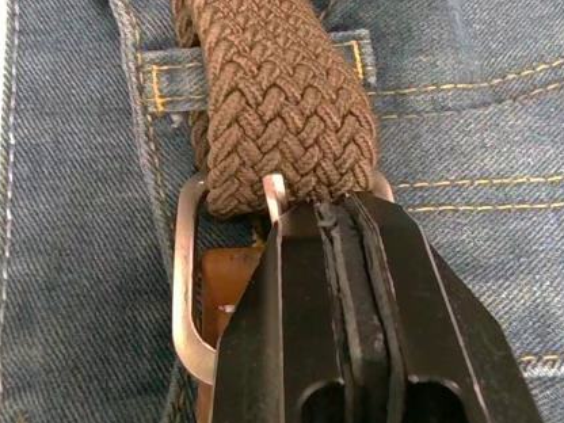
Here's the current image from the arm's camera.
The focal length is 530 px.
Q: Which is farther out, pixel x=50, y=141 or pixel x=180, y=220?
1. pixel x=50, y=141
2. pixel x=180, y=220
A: 1
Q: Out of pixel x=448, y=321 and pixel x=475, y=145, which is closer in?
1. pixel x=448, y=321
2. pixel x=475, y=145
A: 1
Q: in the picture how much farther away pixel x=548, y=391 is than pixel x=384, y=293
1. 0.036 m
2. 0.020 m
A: 1
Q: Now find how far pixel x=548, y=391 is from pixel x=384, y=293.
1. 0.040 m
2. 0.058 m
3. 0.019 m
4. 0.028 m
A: 2
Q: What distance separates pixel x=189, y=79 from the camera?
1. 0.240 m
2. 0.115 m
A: 2
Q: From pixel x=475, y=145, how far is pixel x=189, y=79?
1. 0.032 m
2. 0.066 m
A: 2
